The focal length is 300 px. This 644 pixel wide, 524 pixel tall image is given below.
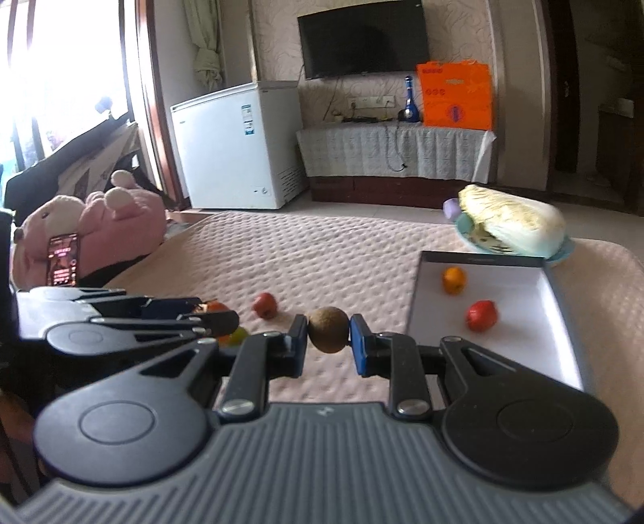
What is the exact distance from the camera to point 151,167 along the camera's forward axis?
214.9cm

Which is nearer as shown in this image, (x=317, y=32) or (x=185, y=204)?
(x=317, y=32)

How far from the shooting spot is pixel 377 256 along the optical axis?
1.512ft

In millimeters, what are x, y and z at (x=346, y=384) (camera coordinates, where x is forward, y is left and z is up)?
(261, -18, -129)

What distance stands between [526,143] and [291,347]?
219.7 cm

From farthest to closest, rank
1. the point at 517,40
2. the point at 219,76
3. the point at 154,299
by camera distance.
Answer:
the point at 219,76
the point at 517,40
the point at 154,299

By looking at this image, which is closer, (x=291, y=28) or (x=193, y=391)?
(x=193, y=391)

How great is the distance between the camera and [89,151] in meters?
0.930

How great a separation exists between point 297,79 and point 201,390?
2449 mm

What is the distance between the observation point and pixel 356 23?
5.438 feet

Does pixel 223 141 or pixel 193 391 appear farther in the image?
pixel 223 141

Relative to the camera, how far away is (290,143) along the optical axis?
6.624ft

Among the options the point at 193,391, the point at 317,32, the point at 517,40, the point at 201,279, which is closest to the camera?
the point at 193,391

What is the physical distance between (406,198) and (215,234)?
4.699ft

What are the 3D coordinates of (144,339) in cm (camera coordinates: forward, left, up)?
(12.6, 9.3, -4.7)

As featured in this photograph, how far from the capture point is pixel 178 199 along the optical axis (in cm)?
227.4

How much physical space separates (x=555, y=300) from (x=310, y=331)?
29.8 cm

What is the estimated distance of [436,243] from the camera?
1.537 ft

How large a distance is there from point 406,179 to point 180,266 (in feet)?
5.084

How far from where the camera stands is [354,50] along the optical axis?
5.824 feet

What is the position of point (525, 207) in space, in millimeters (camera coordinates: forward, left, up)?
(375, -297, 60)

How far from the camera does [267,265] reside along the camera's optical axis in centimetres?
47.4

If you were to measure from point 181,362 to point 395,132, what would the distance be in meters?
1.771
